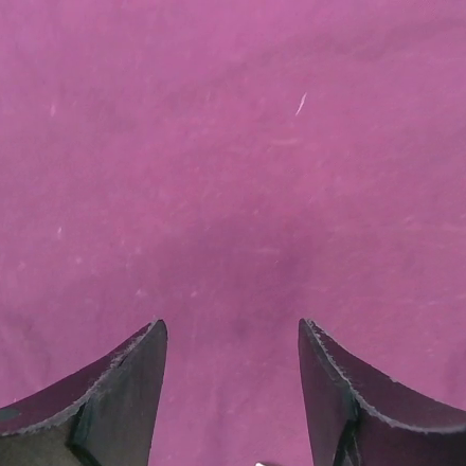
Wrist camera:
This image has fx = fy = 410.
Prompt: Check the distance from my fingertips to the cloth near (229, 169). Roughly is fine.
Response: About 9 centimetres

